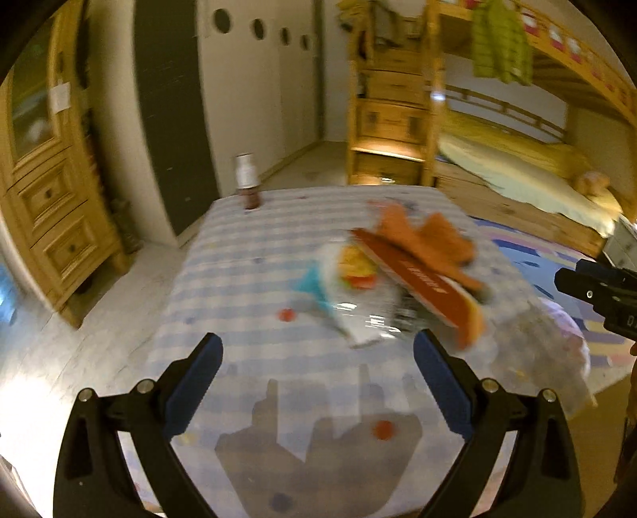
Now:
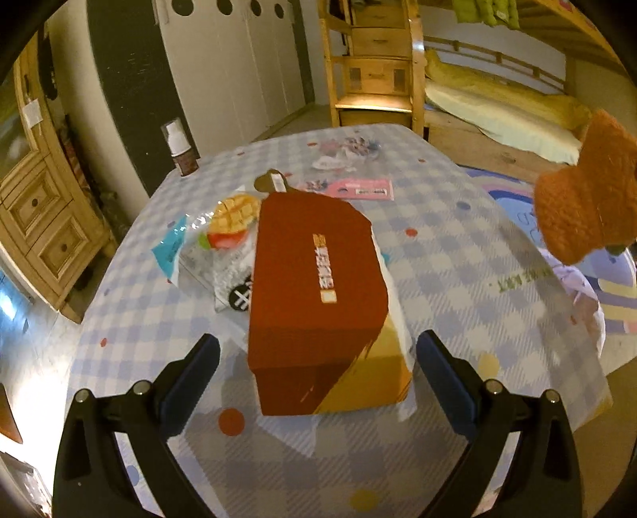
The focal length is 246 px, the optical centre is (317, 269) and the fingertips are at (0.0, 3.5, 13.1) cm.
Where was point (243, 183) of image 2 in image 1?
[327, 232]
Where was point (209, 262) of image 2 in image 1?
[356, 298]
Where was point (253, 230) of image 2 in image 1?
[381, 275]
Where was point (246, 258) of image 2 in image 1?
[385, 295]
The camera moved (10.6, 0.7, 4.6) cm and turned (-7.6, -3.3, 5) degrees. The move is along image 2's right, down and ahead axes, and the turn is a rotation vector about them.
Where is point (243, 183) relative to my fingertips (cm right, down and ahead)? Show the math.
Match in image 1: (327, 232)
Lens distortion: small
With the camera's turn undone = (327, 232) rotated by (7.6, 3.3, -5) degrees = (337, 196)
Disparity in x = 337 - 243 = 94 px
Pixels from centre = 337 - 317 = 20 px
Depth = (focal length · move right - pixels from centre · move ahead) / disparity = (246 · 10.6 - 20 · 4.6) / 94 = (2607.6 - 92) / 94 = 2515.6 / 94 = 26.8 cm
Right of the camera ≈ -8.8 cm
Down from the camera ≈ -10.1 cm
Offset = (right, down, depth) - fingertips = (-8.8, -10.1, 26.8) - (0.0, 3.5, 13.1) = (-8.8, -13.6, 13.7) cm
Would the fingertips close on that exact spot? no
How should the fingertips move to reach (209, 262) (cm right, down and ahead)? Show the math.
Match in image 1: (356, 298)
Lens distortion: small
With the camera's turn undone = (356, 298) rotated by (7.6, 3.3, -5) degrees = (371, 261)
Disparity in x = 371 - 209 = 162 px
Pixels from centre = 371 - 317 = 54 px
Depth = (focal length · move right - pixels from centre · move ahead) / disparity = (246 · 10.6 - 54 · 4.6) / 162 = (2607.6 - 248.4) / 162 = 2359.2 / 162 = 14.6 cm
Right of the camera ≈ -6.9 cm
Down from the camera ≈ -0.5 cm
Offset = (right, down, depth) - fingertips = (-6.9, -0.5, 14.6) - (0.0, 3.5, 13.1) = (-6.9, -4.0, 1.5) cm
Would the fingertips close on that exact spot? no
